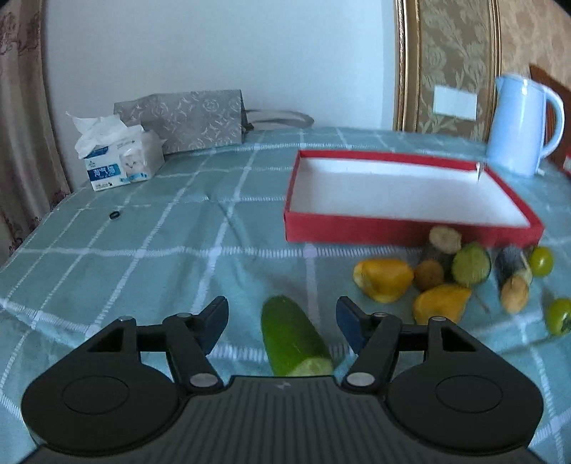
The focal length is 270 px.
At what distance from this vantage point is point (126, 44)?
23.28 inches

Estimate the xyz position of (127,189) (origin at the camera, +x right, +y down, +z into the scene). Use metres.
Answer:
(-0.264, -0.082, 0.394)

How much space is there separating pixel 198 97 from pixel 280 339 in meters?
0.501

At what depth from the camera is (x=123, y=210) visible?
13.26 inches

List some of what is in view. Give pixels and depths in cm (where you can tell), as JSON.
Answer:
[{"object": "shallow red cardboard tray", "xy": [393, 228], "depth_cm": 22.8}, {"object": "green cut cucumber chunk", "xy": [293, 339]}, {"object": "teal checked tabletop", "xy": [161, 243], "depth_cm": 26.7}]

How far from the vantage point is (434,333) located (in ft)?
0.256

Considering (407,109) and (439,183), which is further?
(407,109)

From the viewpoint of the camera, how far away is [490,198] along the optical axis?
31.5 centimetres

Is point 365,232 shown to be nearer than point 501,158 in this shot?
Yes

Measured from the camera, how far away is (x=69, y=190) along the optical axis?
0.866 m

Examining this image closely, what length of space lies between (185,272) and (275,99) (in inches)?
26.61

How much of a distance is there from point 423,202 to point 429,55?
0.588 metres

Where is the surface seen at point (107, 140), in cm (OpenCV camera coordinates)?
(-30.5, -16.9, 37.1)

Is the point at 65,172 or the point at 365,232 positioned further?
the point at 65,172

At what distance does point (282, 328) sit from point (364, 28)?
0.843 meters

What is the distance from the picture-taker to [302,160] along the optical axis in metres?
0.387

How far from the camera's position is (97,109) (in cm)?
71.2

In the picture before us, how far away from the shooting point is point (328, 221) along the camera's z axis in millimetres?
234
